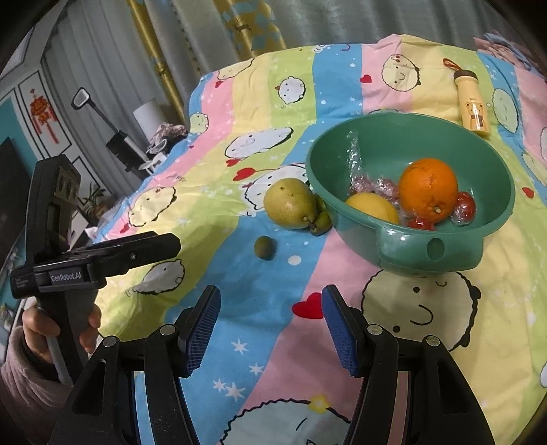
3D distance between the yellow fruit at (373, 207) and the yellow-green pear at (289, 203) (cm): 7.9
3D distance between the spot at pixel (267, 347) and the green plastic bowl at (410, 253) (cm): 12.2
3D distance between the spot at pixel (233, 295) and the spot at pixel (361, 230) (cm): 13.4
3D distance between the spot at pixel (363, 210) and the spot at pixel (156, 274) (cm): 26.2
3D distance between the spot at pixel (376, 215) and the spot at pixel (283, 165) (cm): 22.5
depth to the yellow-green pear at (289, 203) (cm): 20.1
